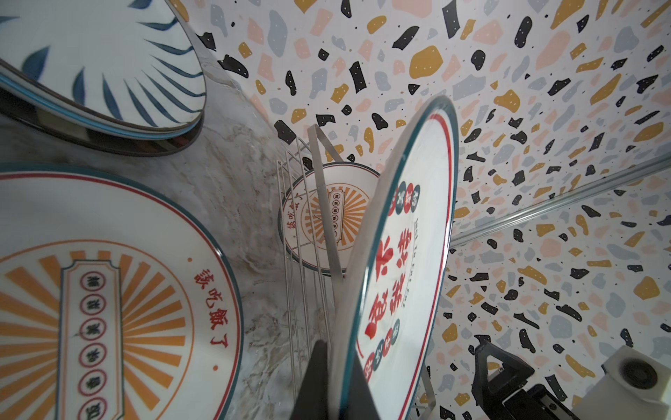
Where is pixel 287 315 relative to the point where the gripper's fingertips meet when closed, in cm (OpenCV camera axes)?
(-5.7, 6.5, 21.7)

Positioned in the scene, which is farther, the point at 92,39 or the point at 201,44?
the point at 201,44

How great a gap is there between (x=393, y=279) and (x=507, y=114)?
0.644 metres

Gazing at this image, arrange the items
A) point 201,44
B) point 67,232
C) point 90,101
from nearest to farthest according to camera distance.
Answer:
point 67,232 < point 90,101 < point 201,44

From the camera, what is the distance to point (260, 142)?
0.432m

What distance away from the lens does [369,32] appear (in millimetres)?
432

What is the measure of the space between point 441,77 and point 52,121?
588mm

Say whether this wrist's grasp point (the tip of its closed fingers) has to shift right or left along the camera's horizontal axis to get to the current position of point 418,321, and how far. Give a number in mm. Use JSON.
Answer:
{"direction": "right", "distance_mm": 80}

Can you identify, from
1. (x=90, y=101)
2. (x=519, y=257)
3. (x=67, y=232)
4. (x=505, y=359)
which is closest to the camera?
(x=67, y=232)

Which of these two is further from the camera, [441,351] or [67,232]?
[441,351]

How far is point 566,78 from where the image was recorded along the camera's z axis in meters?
0.526

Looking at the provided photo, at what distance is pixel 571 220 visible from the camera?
2.539ft

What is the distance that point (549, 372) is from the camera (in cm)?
64.3

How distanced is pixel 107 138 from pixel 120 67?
0.238 feet

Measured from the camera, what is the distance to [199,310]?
0.658 ft

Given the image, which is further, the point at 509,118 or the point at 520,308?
the point at 520,308

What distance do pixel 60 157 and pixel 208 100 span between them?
216 mm

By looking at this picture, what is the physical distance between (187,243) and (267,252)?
0.138 m

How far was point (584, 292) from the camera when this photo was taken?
685mm

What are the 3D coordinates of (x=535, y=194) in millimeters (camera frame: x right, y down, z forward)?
(684, -85, 785)

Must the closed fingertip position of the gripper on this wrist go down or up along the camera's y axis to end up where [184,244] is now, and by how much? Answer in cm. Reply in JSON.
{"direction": "up", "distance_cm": 3.2}

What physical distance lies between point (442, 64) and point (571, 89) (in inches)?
13.08

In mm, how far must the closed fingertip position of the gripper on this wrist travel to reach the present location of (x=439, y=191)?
142

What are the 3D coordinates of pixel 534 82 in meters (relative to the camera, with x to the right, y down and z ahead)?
(0.455, -0.291, 0.524)

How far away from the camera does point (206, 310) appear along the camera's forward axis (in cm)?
20.5

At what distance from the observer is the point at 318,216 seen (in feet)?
1.206

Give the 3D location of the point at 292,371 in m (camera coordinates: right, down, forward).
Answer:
(-0.048, 0.173, 0.289)
